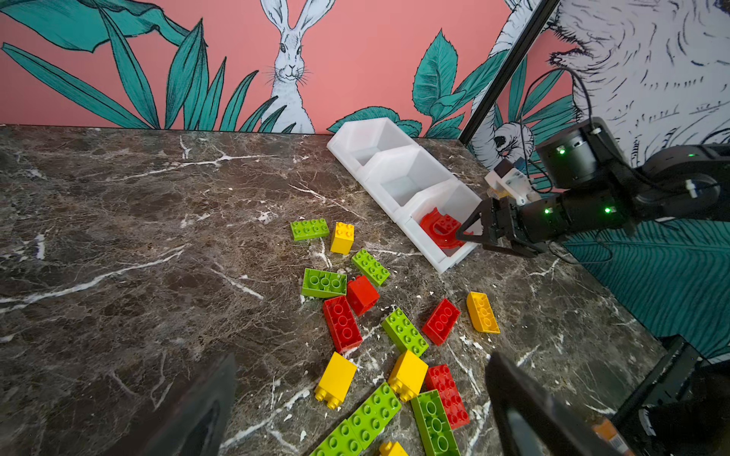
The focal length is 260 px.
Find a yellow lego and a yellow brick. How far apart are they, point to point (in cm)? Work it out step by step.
Yellow lego: at (338, 376), depth ≈ 29.3 cm
Yellow brick: at (409, 371), depth ≈ 32.0 cm
Gap in the image plane ≈ 8.7 cm
Depth gap = 32.0 - 29.3 = 2.7 cm
Total distance = √(gap in the image plane² + depth gap²) = √(8.7² + 2.7²) = 9.1 cm
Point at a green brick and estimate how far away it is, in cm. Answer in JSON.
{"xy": [407, 338], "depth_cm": 36.0}
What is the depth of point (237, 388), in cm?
28.4
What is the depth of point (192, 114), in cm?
54.0
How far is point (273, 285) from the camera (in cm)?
37.2
